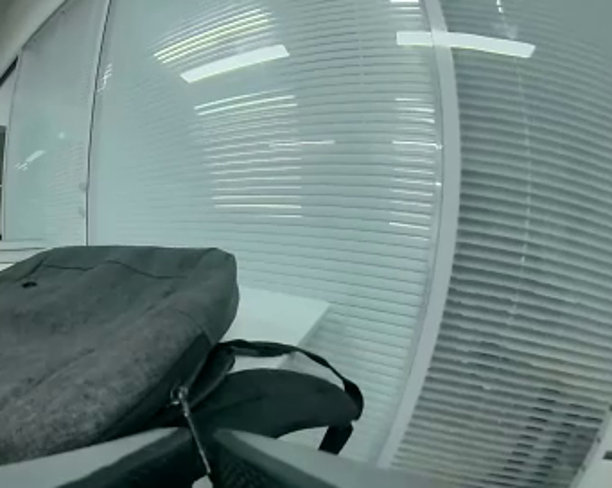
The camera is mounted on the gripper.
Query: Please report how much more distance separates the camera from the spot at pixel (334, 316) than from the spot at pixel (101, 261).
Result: 346 mm.
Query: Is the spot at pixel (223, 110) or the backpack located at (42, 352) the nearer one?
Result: The backpack located at (42, 352).
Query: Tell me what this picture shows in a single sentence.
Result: A dark grey backpack lies in front of glass panels with blinds, which reflect the ceiling lights.
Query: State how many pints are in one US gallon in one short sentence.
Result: There are 8 US pints in one US gallon.
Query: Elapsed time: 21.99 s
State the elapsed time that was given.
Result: 21.99 s
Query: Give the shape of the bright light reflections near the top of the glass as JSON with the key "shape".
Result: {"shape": "long, thin rectangles"}
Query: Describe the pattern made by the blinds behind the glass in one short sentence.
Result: The blinds form a pattern of narrow horizontal stripes.
